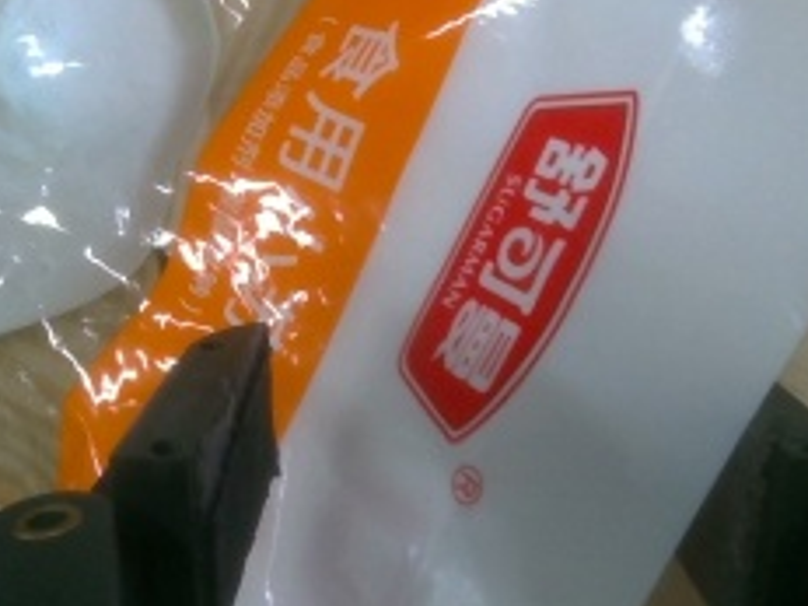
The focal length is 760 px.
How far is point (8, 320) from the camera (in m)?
0.138
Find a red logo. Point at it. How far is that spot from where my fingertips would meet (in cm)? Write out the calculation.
Where the fingertips would meet: pixel (443, 370), depth ≈ 11.2 cm
Red logo: pixel (522, 260), depth ≈ 10.0 cm
Forward = object depth - fingertip depth = 10.0 - 11.2 = -1.2 cm
Right of the fingertips ≈ 1.0 cm
Down from the fingertips ≈ -1.5 cm
Straight-line distance = sqrt(forward^2 + right^2 + down^2) = sqrt((-1.2)^2 + 1.0^2 + (-1.5)^2) = 2.2 cm
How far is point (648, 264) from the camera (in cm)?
9.0
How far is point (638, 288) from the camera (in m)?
0.090
